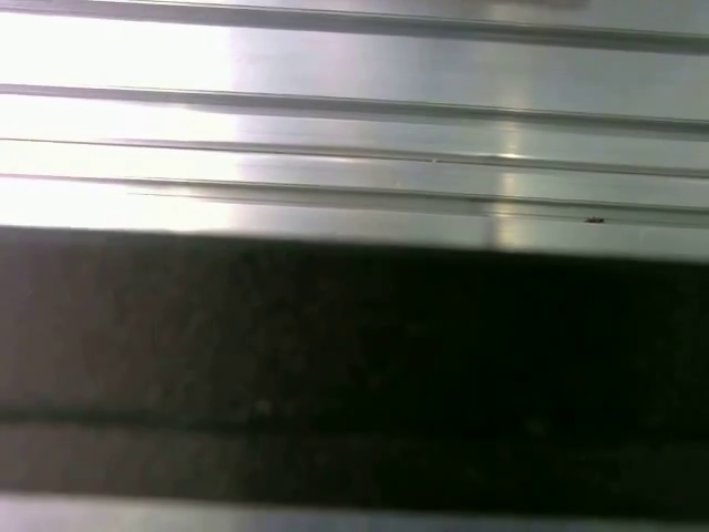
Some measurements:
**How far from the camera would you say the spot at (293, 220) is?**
About 19.9 centimeters

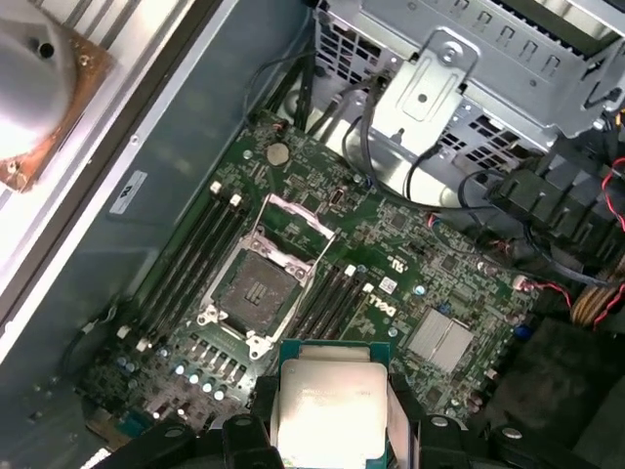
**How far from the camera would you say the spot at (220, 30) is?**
About 20.2 centimeters

